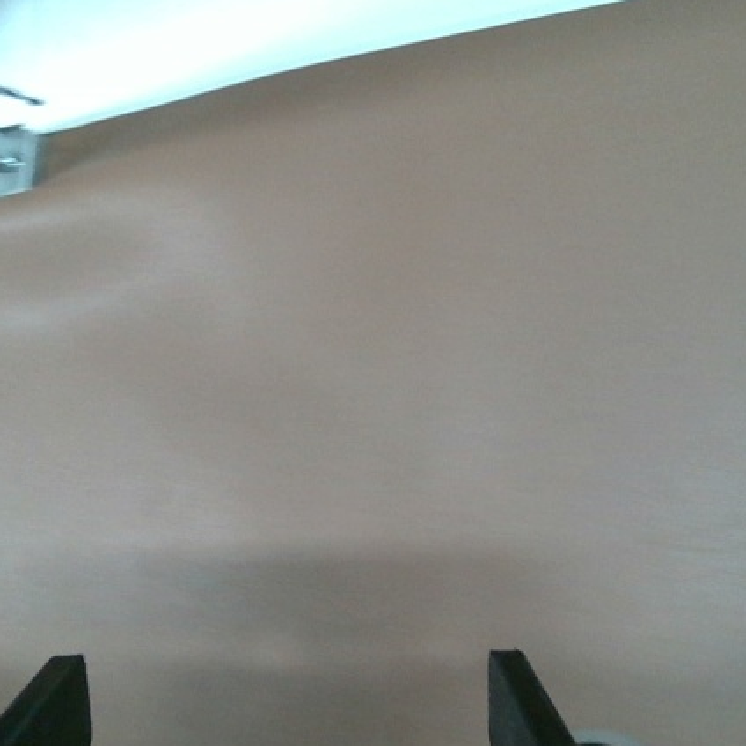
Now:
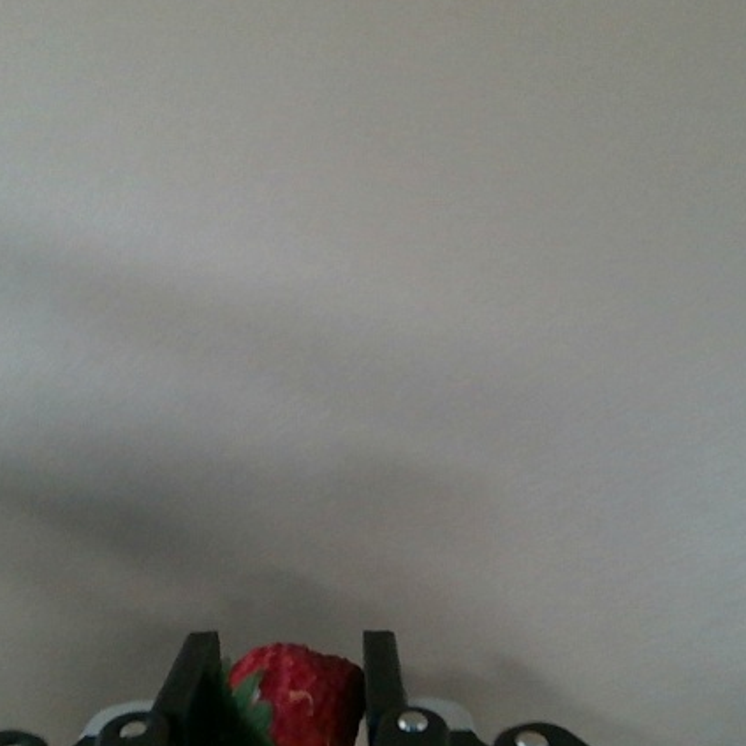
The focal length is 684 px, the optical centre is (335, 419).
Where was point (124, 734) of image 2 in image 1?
on the gripper
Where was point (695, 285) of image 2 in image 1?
[59, 603]
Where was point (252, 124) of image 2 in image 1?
out of view
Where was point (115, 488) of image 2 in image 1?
out of view
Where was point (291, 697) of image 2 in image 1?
out of view
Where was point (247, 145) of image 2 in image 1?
out of view
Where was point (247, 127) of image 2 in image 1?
out of view
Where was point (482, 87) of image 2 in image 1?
out of view
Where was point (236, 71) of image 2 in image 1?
out of view
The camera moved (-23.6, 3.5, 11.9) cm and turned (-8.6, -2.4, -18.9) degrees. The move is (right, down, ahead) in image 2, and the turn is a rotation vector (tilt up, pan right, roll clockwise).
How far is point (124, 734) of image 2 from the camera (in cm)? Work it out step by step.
Same point in image 1: it moves with the camera, so can't triangulate
Depth ≈ 11.4 cm
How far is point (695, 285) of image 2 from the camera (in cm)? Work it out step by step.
Same point in image 1: (59, 603)
Lens distortion: small
Corrected for the turn = (59, 603) rotated by (8.6, 2.4, 18.9) degrees = (70, 406)
Parallax in x = 70 - 695 = -625 px
Pixels from centre = 70 - 335 = -265 px
Depth = (focal length * move right - pixels from centre * move ahead) / parallax = (684 * (-23.6) - (-265) * 11.9) / (-625) = (-16142.4 - (-3153.5)) / (-625) = -12988.9 / (-625) = 20.8 cm
